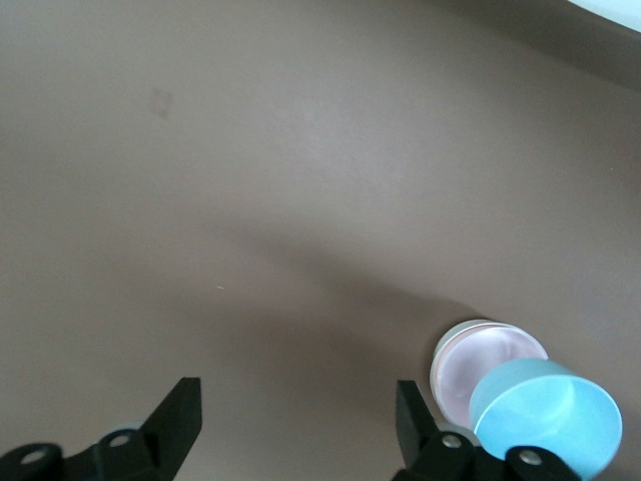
Input: Where's the pink bowl near (x=486, y=359) relative to the claw, left or right?
Output: right
Input: In the wrist cam view, is the blue bowl near (x=546, y=419) up or down from where the gripper points, and by how much? (Unit: mm)
Output: 103 down
Input: Give the depth of the pink bowl near (x=486, y=359) relative to the camera. (Unit: mm) Just the number.
Output: 422
Input: remaining end effector advance to the blue bowl near (x=546, y=419)? (Unit: mm) Just the number.
Output: 160
Input: How much do the fingers need to go left or right to get in line with the blue bowl near (x=546, y=419)? (Unit: mm)
Output: 202 to the right
